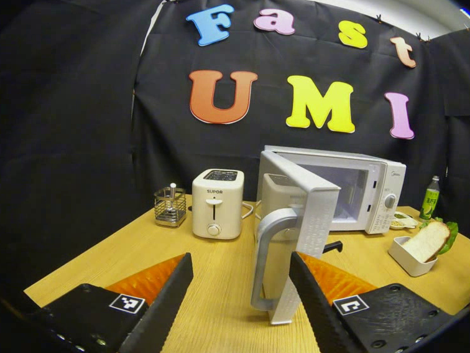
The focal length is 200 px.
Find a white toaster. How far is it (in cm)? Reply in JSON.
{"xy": [217, 185], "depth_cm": 45.8}
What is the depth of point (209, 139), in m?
0.879
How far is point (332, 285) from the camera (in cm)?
8.9
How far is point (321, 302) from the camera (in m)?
0.074
